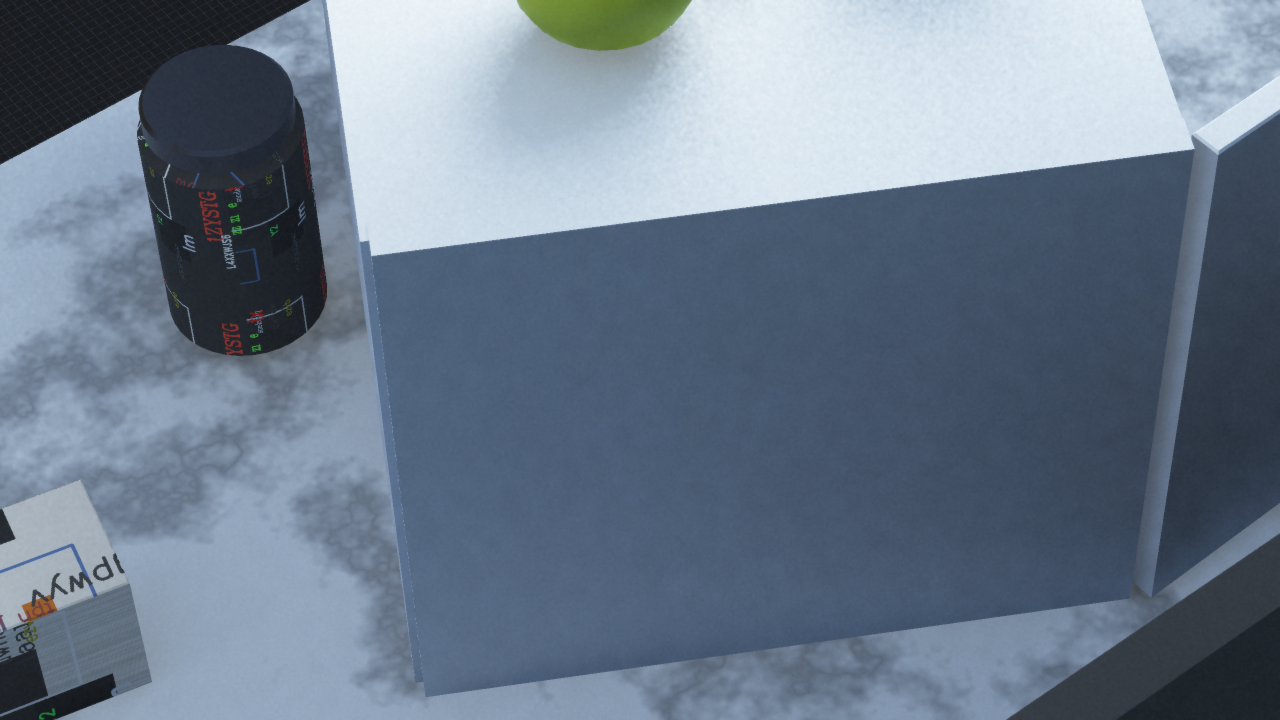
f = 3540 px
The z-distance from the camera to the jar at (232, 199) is 5.2 ft.
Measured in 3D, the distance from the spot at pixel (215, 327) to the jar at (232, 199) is 0.3 ft.
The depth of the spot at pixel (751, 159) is 4.4 ft.
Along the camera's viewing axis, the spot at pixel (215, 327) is 5.4 ft out.
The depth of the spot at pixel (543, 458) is 4.7 ft.
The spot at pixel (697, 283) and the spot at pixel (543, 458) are 0.4 ft apart.
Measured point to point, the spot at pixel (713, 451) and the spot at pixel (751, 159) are 0.5 ft apart.
